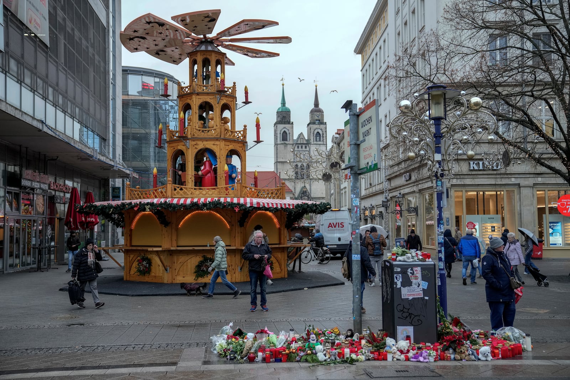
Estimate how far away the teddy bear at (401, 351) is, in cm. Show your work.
Edges: (401, 340), (401, 360)
Actual size ≈ 28.2 cm
Size in pixels = 360 − 340 = 20 px
Focal length ≈ 530 px
Depth = focal length × actual size / size in pixels = 530 × 28.2 / 20 = 747.3 cm
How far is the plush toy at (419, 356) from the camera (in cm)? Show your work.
Edges: (409, 359), (428, 361)
Actual size ≈ 27.1 cm
Size in pixels = √((428 − 409)² + (361 − 359)²) = 19 px
Depth = focal length × actual size / size in pixels = 530 × 27.1 / 19 = 755.9 cm
